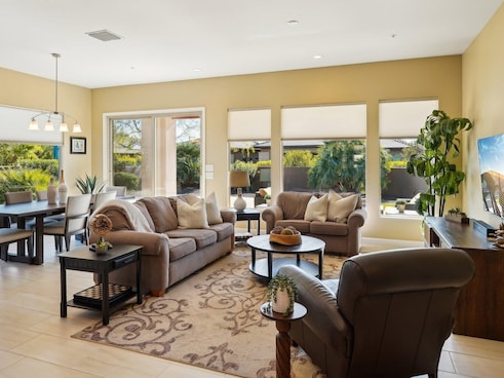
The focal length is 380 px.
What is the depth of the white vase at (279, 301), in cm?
208.0
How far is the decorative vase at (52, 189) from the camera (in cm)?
584.4
